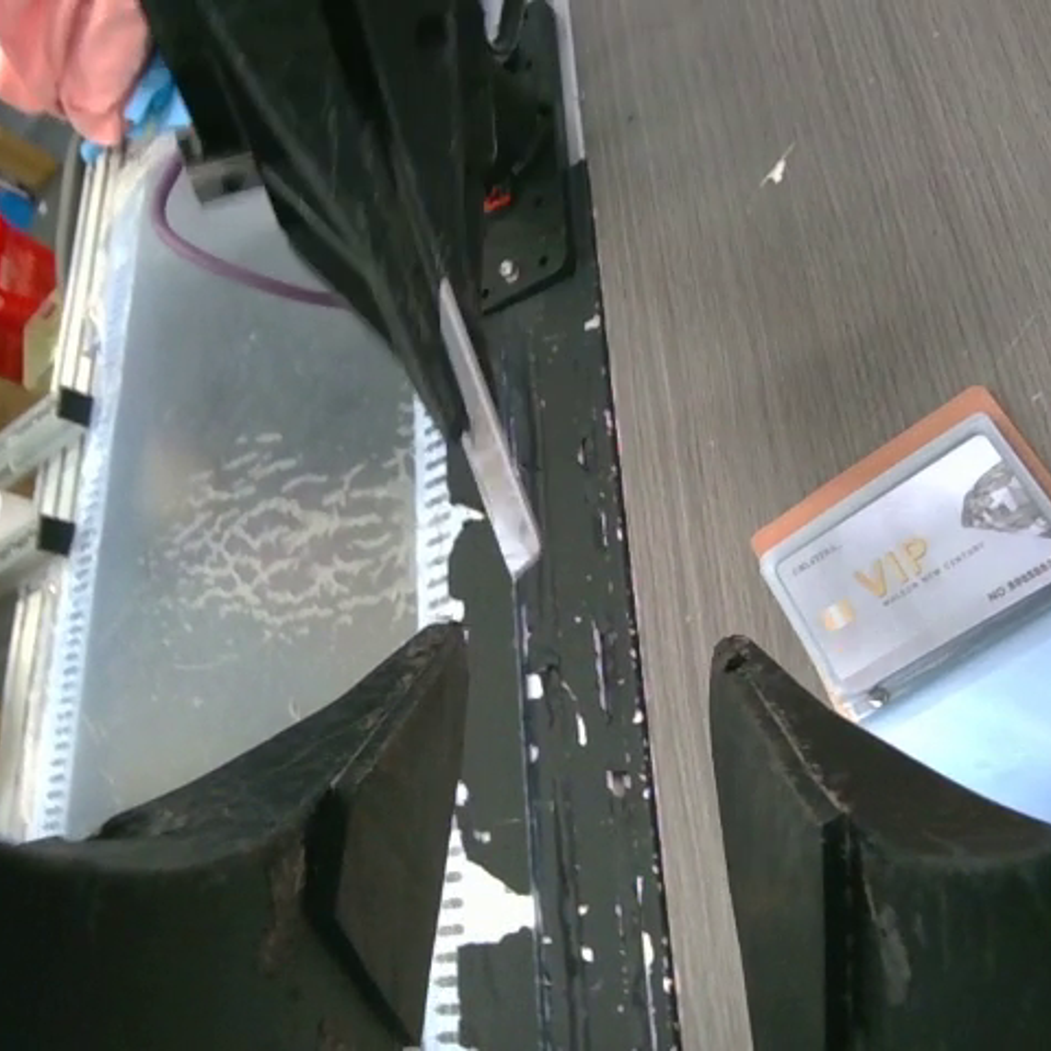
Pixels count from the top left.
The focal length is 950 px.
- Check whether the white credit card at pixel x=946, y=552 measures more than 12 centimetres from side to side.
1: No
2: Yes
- 1
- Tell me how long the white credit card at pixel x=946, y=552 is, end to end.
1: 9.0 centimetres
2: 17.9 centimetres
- 1
